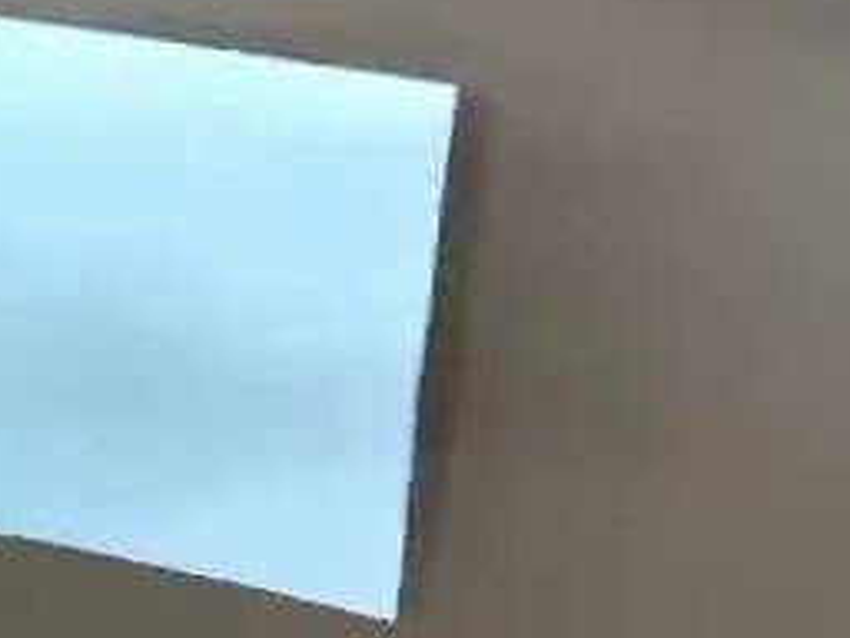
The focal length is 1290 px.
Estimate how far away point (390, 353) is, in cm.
49.1
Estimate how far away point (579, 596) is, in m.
0.505
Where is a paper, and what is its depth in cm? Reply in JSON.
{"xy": [74, 287], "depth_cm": 49.8}
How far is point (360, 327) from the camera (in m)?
0.491
